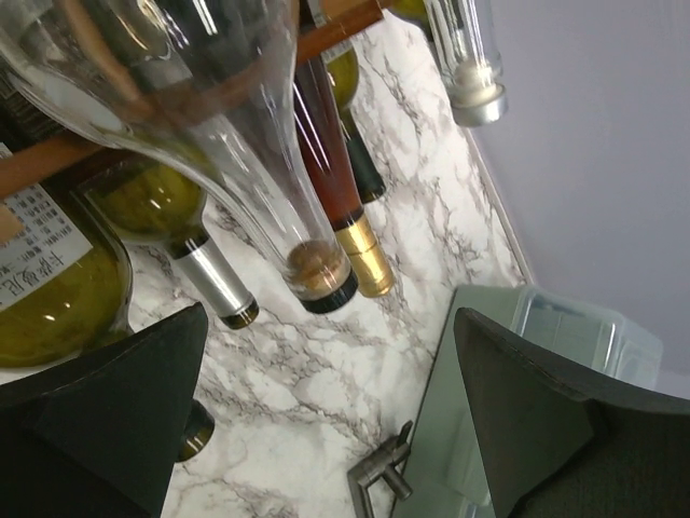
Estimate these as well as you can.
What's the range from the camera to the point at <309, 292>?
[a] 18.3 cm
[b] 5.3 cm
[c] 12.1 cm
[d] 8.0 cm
[a] 18.3 cm
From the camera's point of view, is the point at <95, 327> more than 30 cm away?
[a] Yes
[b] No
[b] No
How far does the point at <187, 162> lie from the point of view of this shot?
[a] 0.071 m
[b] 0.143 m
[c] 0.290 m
[b] 0.143 m
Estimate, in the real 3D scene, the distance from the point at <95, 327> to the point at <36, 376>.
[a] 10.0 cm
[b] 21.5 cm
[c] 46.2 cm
[a] 10.0 cm
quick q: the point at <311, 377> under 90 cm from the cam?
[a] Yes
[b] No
[a] Yes
